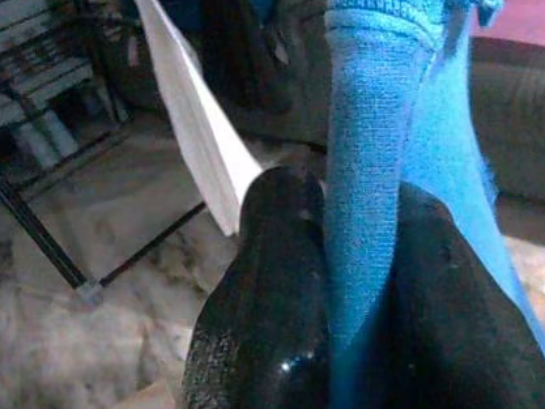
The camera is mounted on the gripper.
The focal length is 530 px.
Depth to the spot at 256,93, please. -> Around 100.0cm.
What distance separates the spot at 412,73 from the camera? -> Roughly 6.4cm.
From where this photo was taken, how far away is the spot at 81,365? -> The spot at 81,365 sits about 119.8cm away.
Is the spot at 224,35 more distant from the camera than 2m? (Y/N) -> N
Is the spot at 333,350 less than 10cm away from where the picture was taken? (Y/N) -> Y
